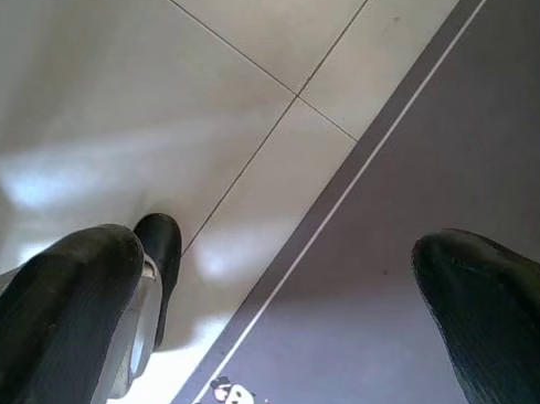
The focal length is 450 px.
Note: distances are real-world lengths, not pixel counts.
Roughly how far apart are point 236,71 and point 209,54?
0.044 m

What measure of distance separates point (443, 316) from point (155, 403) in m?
0.623

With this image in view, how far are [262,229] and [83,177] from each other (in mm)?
257

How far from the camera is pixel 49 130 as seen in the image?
575 millimetres

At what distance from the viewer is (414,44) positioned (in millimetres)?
629

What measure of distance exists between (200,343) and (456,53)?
545 millimetres

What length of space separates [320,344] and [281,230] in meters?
0.174

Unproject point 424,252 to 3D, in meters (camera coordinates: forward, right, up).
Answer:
(0.100, 0.034, -0.011)

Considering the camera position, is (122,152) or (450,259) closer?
(450,259)

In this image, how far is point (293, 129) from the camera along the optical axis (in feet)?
2.019

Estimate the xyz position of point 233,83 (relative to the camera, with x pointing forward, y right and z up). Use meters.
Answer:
(0.602, -0.051, 0.164)

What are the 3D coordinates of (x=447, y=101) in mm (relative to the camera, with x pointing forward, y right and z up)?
(633, 249, 142)

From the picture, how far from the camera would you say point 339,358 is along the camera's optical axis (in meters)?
0.637

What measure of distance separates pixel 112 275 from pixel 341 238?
56.3 cm

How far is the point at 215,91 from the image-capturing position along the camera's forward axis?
0.600 m

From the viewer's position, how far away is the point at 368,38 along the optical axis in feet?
2.043

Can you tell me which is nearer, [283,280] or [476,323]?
[476,323]

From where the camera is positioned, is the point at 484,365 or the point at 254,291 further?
the point at 254,291

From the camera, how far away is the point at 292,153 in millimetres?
616

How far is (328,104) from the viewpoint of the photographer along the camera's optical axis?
0.621 m

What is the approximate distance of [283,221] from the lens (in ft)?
2.039
